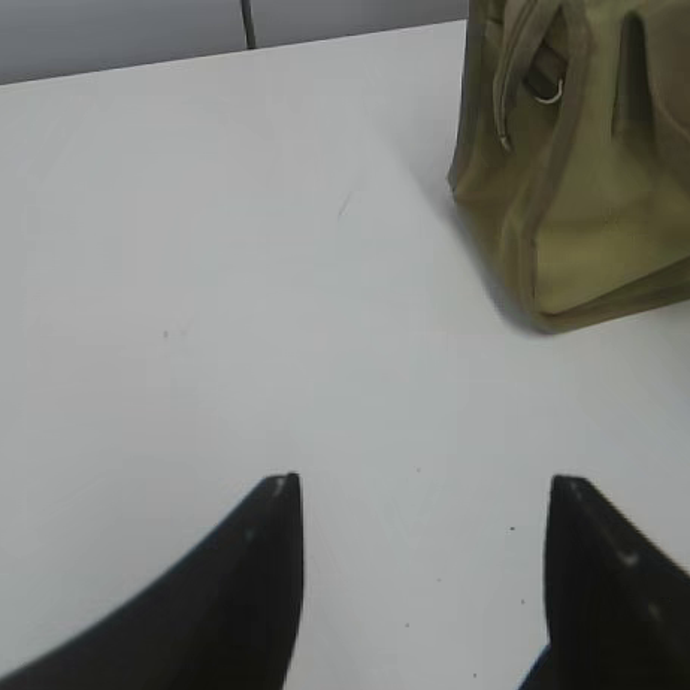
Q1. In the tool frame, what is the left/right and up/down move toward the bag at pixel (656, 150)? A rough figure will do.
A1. It's 5 in right and 1 in up.

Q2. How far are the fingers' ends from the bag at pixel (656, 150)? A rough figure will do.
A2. Distance is 12 in.

